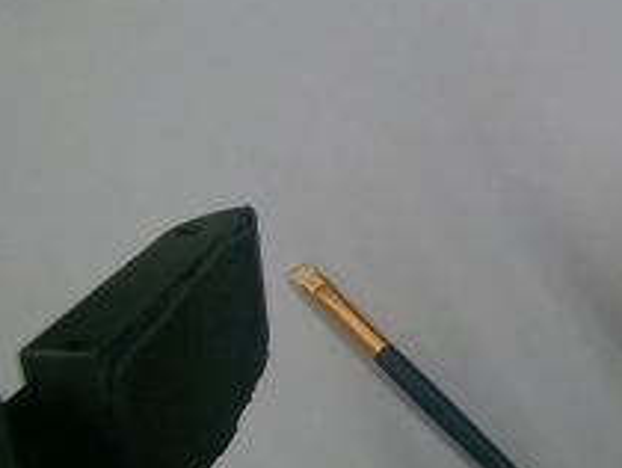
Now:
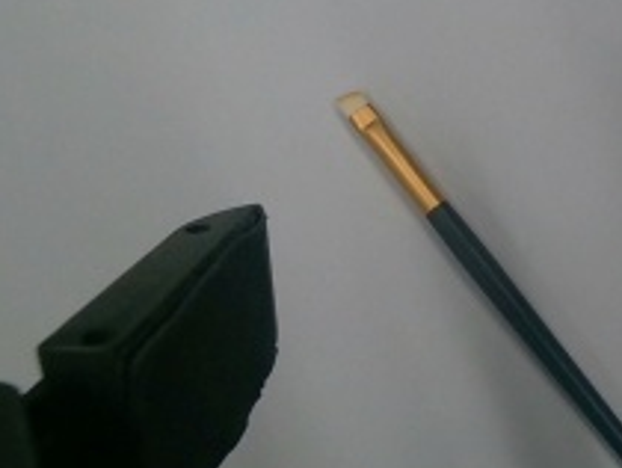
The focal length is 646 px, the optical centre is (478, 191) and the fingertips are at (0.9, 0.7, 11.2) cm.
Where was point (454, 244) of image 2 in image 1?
[400, 378]
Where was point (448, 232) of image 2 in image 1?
[395, 369]
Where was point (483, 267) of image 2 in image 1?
[428, 394]
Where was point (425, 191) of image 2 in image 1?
[371, 336]
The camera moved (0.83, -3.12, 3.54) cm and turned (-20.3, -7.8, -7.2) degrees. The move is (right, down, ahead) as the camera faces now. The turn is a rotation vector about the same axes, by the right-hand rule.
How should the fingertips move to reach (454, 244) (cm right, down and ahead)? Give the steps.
Same point in image 1: (400, 378)
Lens distortion: small
With the camera's turn undone = (400, 378) rotated by (20.3, 7.8, 7.2) degrees = (483, 139)
Disparity in y = 139 - 244 = -105 px
Pixels from centre = 139 - 191 = -52 px
Depth = (focal length * move down - pixels from centre * move ahead) / disparity = (646 * (-3.12) - (-52) * 3.54) / (-105) = (-2015.52 - (-184.08)) / (-105) = -1831.44 / (-105) = 17.4 cm
Right of the camera = (x - centre x) * depth / focal length = (454 - 478) * 17.4 / 646 = -0.6 cm
Down from the camera = (y - centre y) * depth / focal length = (244 - 191) * 17.4 / 646 = 1.4 cm
From the fingertips = (right, down, depth) - fingertips = (-0.6, 1.4, 17.4) - (0.9, 0.7, 11.2) = (-1.5, 0.7, 6.2) cm
Would the fingertips close on that exact spot? no
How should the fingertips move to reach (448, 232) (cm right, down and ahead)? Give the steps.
Same point in image 1: (395, 369)
Lens distortion: small
With the camera's turn undone = (395, 369) rotated by (20.3, 7.8, 7.2) degrees = (479, 130)
Disparity in y = 130 - 232 = -102 px
Pixels from centre = 130 - 191 = -61 px
Depth = (focal length * move down - pixels from centre * move ahead) / disparity = (646 * (-3.12) - (-61) * 3.54) / (-102) = (-2015.52 - (-215.94)) / (-102) = -1799.58 / (-102) = 17.6 cm
Right of the camera = (x - centre x) * depth / focal length = (448 - 478) * 17.6 / 646 = -0.8 cm
Down from the camera = (y - centre y) * depth / focal length = (232 - 191) * 17.6 / 646 = 1.1 cm
From the fingertips = (right, down, depth) - fingertips = (-0.8, 1.1, 17.6) - (0.9, 0.7, 11.2) = (-1.7, 0.4, 6.4) cm
Would the fingertips close on that exact spot? no
